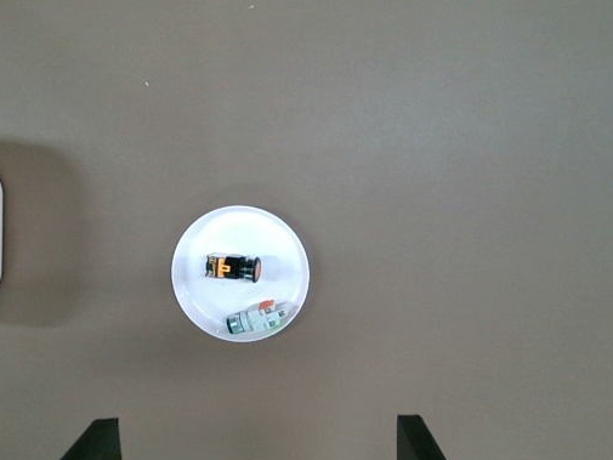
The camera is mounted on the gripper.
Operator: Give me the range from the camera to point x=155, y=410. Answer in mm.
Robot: 660 mm.
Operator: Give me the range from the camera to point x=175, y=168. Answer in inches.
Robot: 24.8 in.
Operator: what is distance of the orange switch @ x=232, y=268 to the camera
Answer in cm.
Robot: 60.0 cm.
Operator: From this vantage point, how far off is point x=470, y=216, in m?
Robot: 0.626 m.
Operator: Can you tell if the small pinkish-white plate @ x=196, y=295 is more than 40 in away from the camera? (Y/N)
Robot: N.
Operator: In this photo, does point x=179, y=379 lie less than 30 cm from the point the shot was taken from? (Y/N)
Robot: N.
